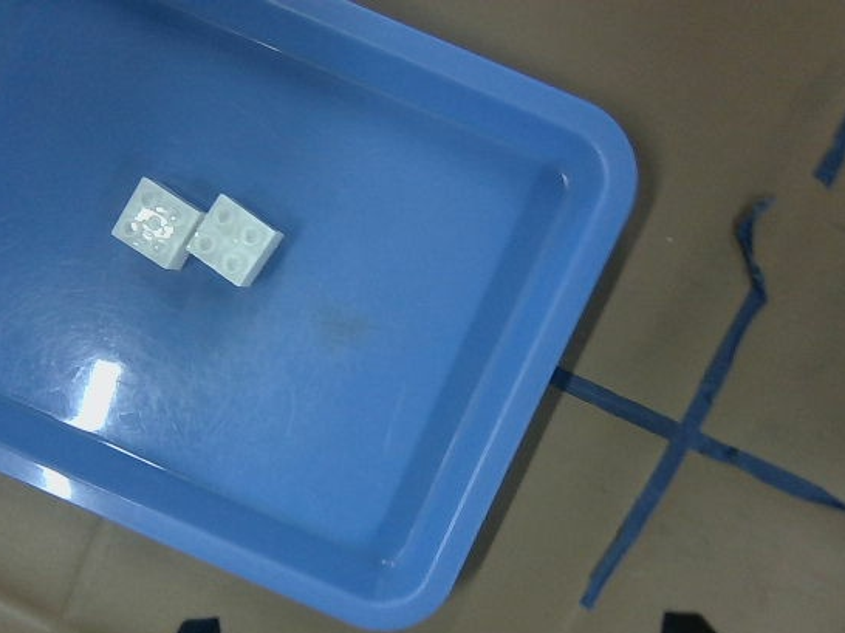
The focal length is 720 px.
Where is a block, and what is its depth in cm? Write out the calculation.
Position in the image: (158, 223)
Endpoints: (126, 205), (187, 242)
Span in pixels = √((187 - 126)² + (242 - 205)²) = 71 px
Physical span ≈ 3.4 cm
Depth = focal length × physical span / span in pixels = 720 × 3.4 / 71 = 34.5 cm
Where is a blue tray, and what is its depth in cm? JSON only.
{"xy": [310, 429], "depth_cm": 37.1}
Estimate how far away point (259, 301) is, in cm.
36.5
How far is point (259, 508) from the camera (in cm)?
37.8
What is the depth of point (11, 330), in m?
0.38
